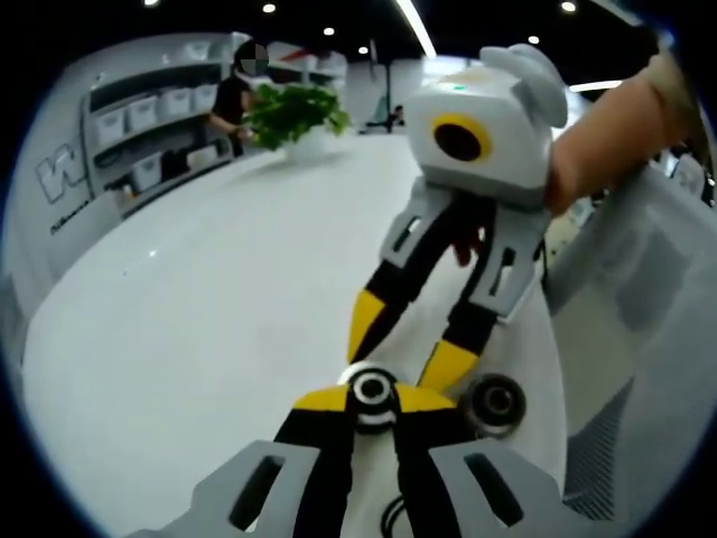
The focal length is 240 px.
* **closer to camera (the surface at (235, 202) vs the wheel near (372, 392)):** wheel near (372, 392)
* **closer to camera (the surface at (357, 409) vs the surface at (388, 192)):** surface at (357, 409)
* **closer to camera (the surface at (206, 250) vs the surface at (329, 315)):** surface at (329, 315)
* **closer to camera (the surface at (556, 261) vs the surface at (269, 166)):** surface at (556, 261)
